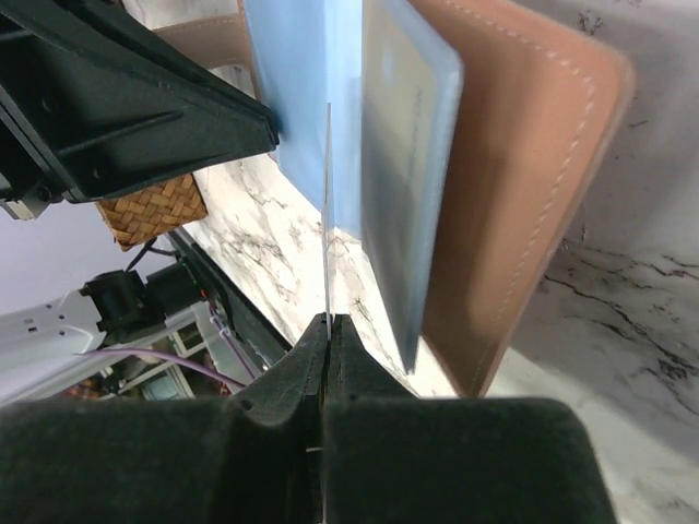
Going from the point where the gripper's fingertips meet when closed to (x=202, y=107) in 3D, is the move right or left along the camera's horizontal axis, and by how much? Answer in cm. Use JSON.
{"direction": "left", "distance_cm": 5.2}

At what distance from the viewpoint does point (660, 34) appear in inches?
2.76

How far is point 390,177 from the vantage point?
108mm

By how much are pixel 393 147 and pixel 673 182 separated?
56mm

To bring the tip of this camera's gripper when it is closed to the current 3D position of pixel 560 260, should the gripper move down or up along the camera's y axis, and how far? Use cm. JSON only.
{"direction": "up", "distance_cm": 2.1}

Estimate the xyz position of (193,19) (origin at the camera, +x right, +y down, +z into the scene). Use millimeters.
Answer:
(-83, -129, 222)

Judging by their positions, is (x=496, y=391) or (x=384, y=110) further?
(x=496, y=391)

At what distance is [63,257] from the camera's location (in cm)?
74.5

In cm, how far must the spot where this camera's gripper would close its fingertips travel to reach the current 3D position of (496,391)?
6.4

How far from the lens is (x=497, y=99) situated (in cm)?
7.3

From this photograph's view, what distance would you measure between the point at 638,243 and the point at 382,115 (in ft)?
0.211

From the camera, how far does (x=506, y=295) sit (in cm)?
8.5

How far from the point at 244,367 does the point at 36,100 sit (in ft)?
1.752

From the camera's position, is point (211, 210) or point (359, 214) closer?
point (359, 214)

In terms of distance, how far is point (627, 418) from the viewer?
112 millimetres

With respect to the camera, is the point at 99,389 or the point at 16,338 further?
the point at 99,389

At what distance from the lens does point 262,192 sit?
256 millimetres

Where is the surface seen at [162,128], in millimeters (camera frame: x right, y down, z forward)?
(-75, -54, 168)

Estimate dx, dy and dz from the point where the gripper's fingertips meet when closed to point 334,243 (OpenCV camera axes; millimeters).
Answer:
(-3, -30, 59)

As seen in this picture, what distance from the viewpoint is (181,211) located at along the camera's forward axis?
37.7 centimetres

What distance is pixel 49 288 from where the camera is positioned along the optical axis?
75.3 centimetres

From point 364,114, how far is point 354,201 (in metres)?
0.038

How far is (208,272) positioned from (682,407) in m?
0.494

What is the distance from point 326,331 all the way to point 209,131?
10.0 centimetres

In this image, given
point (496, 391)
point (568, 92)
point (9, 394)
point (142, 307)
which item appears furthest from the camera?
point (9, 394)

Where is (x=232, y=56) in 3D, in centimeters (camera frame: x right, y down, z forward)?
(-5.4, -9.3, 18.9)

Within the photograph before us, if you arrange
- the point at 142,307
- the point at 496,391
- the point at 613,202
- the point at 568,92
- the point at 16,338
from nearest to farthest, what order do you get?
the point at 568,92
the point at 613,202
the point at 496,391
the point at 16,338
the point at 142,307
